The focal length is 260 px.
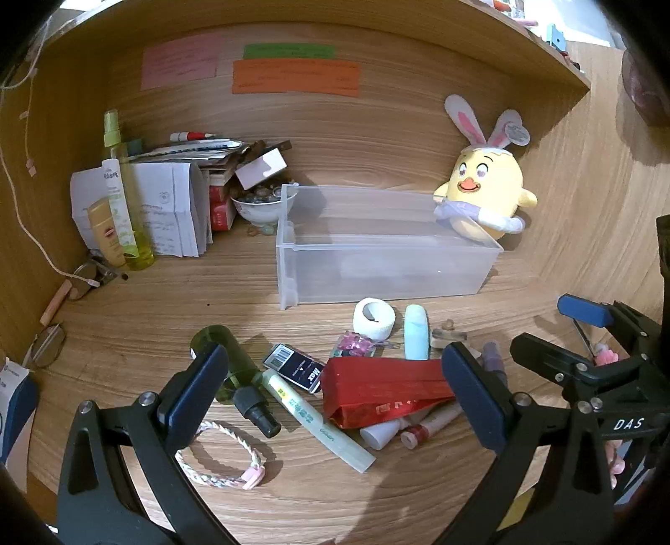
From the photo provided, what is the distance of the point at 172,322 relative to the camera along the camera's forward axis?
227 millimetres

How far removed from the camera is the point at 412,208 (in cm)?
38.6

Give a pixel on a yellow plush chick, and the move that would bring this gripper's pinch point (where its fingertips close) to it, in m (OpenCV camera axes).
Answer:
(486, 189), offset (0.246, -0.168, 0.221)

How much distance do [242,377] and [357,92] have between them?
43.5 cm

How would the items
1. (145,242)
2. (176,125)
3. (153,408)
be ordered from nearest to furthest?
1. (153,408)
2. (145,242)
3. (176,125)

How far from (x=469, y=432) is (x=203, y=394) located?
0.654ft

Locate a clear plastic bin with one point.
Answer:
[390,268]

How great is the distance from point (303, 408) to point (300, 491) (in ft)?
0.209

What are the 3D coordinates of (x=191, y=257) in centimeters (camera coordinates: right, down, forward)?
(-19.9, -2.0, 31.7)

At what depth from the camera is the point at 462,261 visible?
262 mm

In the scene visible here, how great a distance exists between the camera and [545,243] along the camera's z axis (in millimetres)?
342

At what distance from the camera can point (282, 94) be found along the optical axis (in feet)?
1.116

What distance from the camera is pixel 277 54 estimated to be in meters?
0.294

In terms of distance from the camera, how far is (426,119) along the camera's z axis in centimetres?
39.7

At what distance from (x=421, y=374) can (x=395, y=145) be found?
396 millimetres

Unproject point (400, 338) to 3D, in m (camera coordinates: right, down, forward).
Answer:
(0.065, 0.066, 0.244)

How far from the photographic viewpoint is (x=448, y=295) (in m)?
0.298

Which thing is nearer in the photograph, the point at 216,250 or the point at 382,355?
the point at 382,355

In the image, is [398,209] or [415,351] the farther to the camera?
[398,209]
